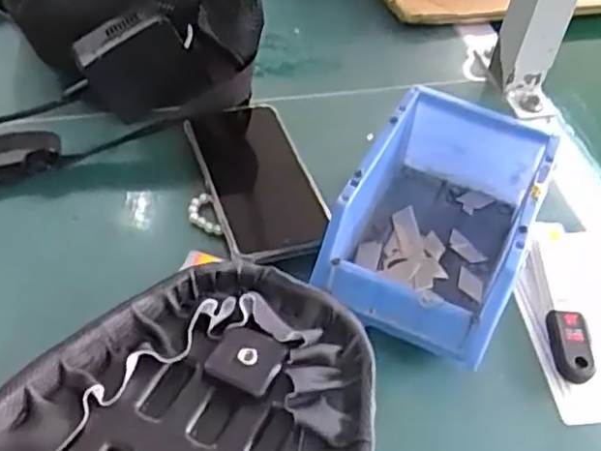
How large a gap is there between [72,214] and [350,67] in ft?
1.10

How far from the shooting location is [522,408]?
43.3 centimetres

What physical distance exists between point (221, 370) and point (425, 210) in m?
0.25

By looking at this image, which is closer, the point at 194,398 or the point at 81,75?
the point at 194,398

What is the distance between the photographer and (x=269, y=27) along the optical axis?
696 mm

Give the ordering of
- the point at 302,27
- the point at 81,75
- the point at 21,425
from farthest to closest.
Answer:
the point at 302,27
the point at 81,75
the point at 21,425

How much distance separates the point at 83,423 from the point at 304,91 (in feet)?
1.34

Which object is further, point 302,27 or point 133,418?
point 302,27

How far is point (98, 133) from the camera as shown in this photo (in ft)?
1.95

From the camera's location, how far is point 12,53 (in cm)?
64.7

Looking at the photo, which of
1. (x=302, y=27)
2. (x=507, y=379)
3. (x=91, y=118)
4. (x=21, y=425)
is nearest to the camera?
(x=21, y=425)

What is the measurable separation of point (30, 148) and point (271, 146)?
0.21 meters

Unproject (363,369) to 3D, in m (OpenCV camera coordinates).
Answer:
(0.032, 0.074, 0.350)

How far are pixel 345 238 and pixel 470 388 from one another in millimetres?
129

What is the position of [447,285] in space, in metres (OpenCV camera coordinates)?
(0.105, 0.043, 0.485)

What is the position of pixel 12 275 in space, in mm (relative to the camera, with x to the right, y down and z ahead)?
(-212, 37, 508)

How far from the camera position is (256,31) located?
0.55 metres

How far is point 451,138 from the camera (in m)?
0.54

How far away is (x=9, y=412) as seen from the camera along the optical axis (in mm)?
318

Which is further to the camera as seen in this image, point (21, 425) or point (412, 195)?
point (412, 195)

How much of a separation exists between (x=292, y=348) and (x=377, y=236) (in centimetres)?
18.5

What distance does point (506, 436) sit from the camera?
42.1 cm

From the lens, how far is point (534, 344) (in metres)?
0.46
